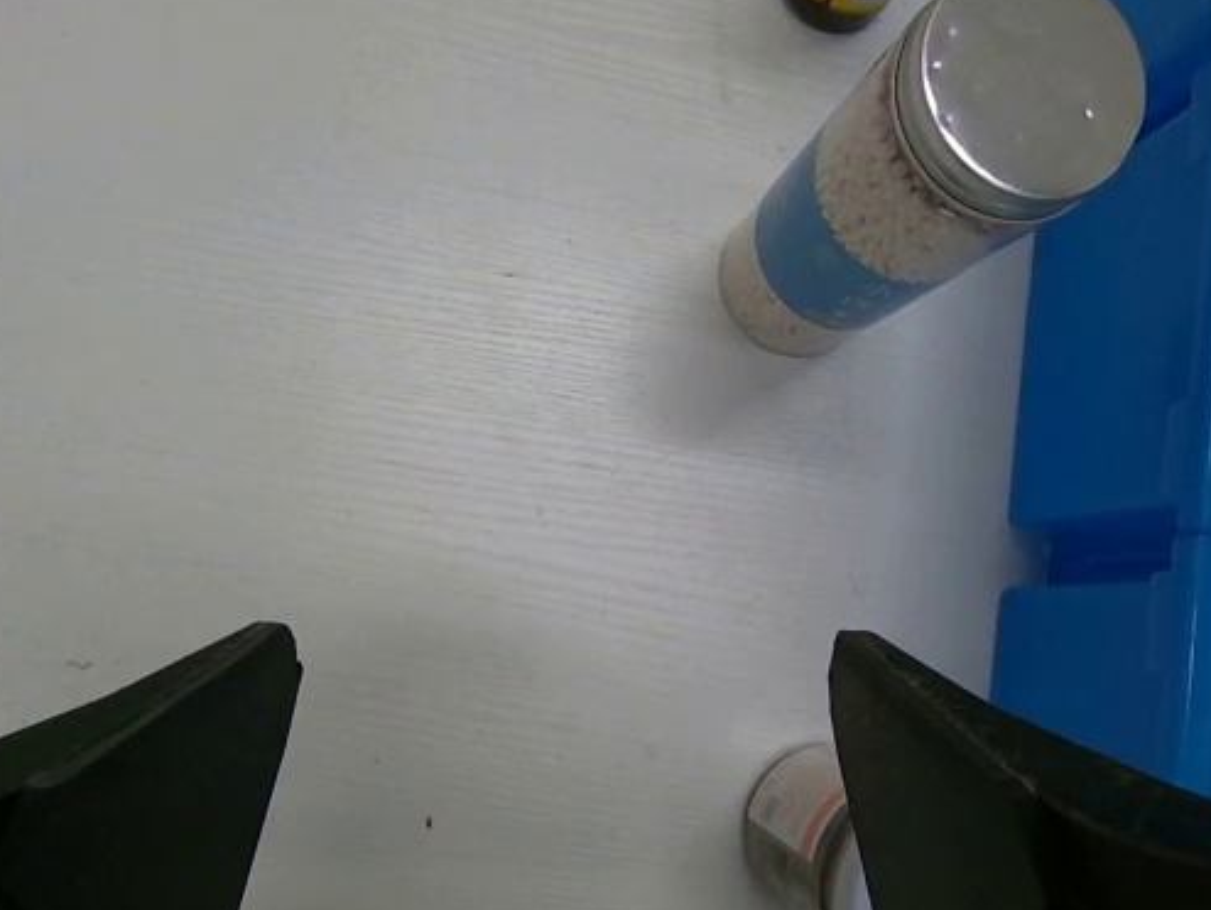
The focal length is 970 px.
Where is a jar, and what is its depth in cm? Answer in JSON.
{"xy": [998, 114], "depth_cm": 21.4}
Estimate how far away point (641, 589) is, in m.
0.347
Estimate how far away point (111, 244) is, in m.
0.324
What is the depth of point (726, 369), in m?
0.356
